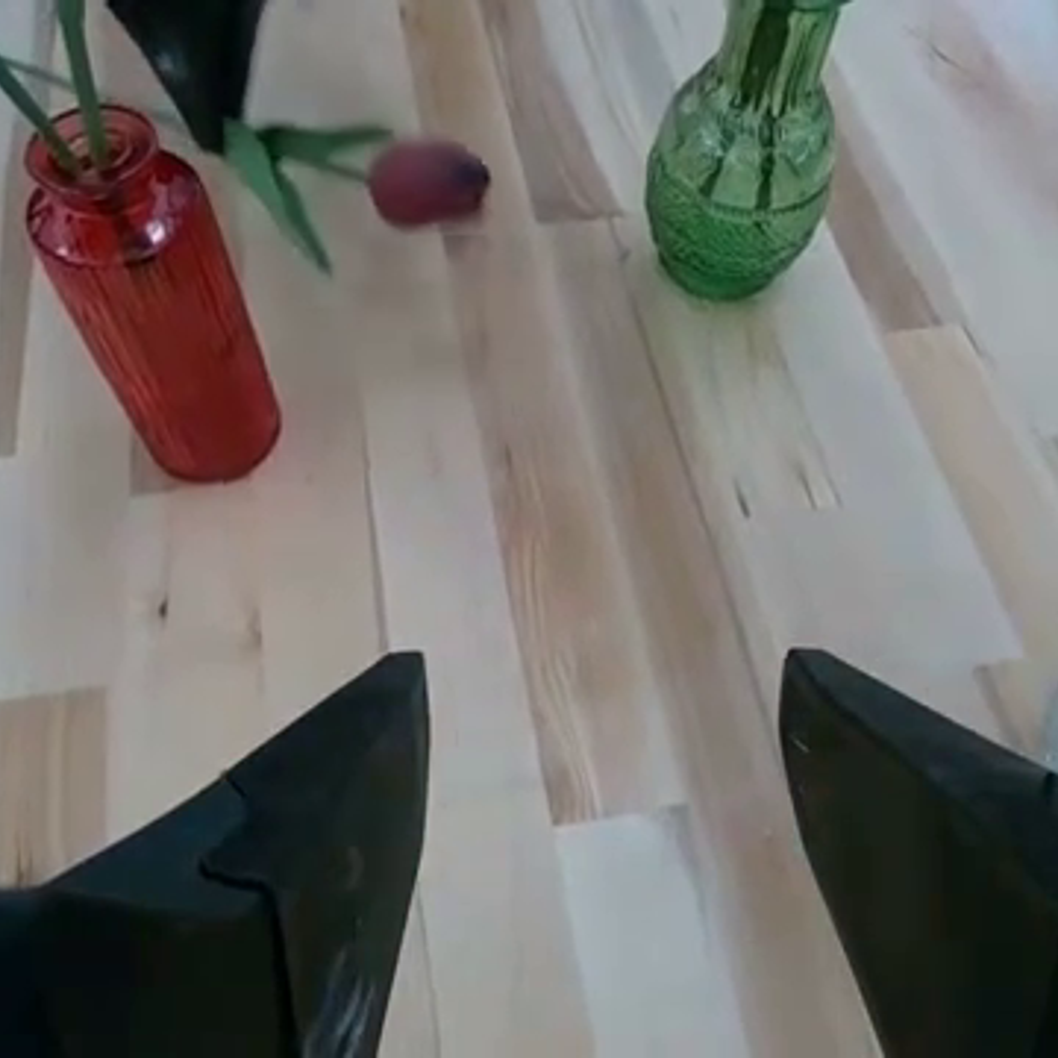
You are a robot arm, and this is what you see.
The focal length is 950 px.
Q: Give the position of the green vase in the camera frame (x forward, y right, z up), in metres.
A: (0.354, 0.080, 0.127)
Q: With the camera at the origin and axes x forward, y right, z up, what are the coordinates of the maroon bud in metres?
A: (0.423, -0.041, 0.158)
